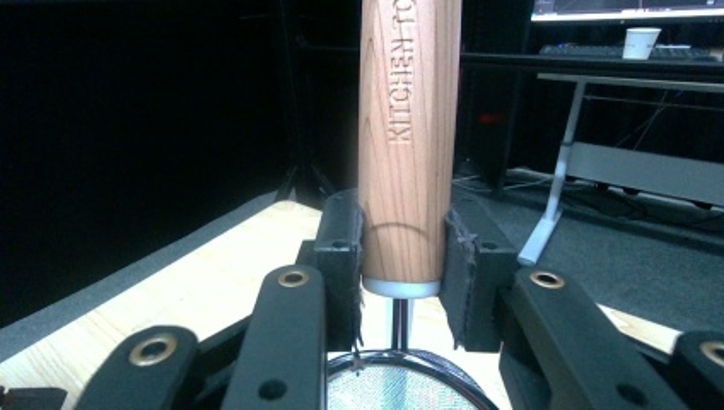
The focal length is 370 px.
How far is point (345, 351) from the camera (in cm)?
8.2
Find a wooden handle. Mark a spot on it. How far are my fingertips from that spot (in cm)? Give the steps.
Where the fingertips would meet: at (390, 226), depth ≈ 11.2 cm
Wooden handle: at (410, 29), depth ≈ 8.3 cm
Forward = object depth − fingertip depth = 8.3 − 11.2 = -2.9 cm
Right of the fingertips ≈ 0.2 cm
Down from the fingertips ≈ -4.6 cm
Distance = √(forward² + right² + down²) = √((-2.9)² + 0.2² + (-4.6)²) = 5.4 cm
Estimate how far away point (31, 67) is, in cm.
94.1
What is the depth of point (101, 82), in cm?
107.1
